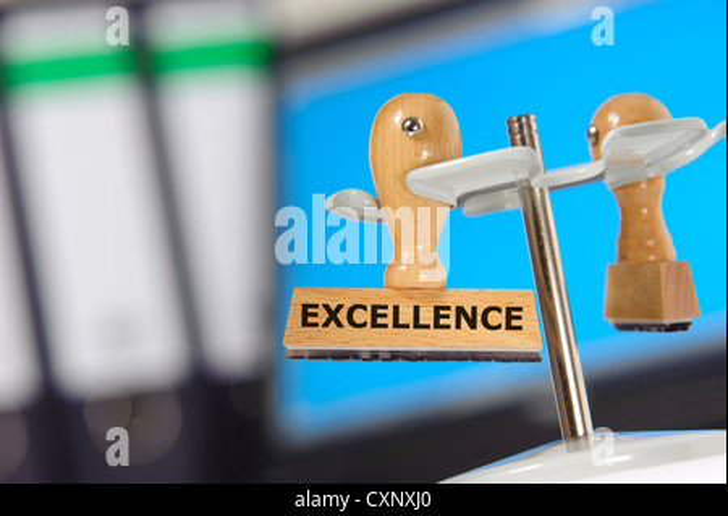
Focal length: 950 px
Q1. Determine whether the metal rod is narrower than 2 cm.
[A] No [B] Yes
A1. [B] Yes

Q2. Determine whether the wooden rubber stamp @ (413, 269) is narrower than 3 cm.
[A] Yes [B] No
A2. [B] No

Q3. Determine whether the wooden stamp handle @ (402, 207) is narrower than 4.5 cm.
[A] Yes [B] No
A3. [A] Yes

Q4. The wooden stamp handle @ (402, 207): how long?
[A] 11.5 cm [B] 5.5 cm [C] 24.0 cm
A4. [B] 5.5 cm

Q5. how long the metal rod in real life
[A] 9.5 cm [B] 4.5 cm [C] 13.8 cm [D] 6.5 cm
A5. [A] 9.5 cm

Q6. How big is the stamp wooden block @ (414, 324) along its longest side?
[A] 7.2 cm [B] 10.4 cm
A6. [A] 7.2 cm

